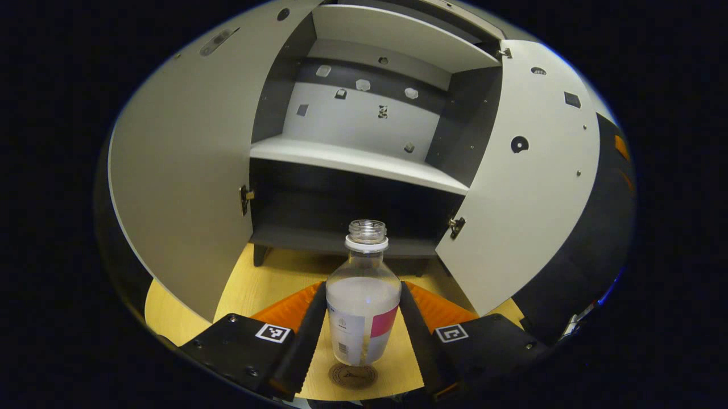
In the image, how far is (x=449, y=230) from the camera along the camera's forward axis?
381mm

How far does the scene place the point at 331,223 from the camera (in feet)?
1.403

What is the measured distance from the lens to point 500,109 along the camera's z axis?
26.0cm

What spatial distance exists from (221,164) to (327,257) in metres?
0.374

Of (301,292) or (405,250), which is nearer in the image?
(301,292)

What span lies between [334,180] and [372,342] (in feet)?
1.680

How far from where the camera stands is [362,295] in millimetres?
106

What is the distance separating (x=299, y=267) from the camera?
413 mm

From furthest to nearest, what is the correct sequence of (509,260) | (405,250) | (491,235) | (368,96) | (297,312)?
1. (368,96)
2. (405,250)
3. (491,235)
4. (509,260)
5. (297,312)

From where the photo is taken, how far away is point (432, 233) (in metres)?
0.463

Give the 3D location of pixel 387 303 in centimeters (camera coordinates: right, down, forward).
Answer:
(1.7, 7.5, 10.8)

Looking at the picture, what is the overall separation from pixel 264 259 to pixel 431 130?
2.256 ft

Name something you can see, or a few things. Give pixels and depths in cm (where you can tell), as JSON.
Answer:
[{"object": "bottle", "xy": [364, 307], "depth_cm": 10.3}, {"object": "worktop", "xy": [250, 289], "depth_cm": 30.8}, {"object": "cabinet", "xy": [352, 165], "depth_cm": 29.2}, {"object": "coaster", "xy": [353, 375]}]

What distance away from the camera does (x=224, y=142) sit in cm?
16.1

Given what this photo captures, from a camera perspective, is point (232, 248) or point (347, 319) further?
point (232, 248)

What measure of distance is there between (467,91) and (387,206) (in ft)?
1.655

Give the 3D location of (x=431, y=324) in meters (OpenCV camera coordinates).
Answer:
(0.038, 0.074, 0.076)

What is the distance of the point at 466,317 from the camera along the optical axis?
0.248ft
